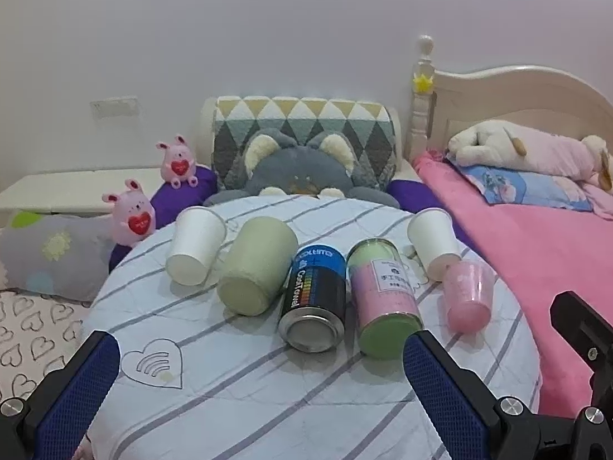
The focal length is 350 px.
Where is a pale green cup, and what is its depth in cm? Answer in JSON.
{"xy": [259, 265], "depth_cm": 35.7}
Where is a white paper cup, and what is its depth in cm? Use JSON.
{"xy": [194, 247], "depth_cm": 40.1}
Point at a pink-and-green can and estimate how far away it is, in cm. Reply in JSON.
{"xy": [382, 298], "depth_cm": 30.4}
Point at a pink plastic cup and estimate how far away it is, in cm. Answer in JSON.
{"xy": [468, 296], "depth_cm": 31.1}
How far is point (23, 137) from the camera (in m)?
1.432
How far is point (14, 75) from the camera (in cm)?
125.4
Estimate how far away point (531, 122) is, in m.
1.116
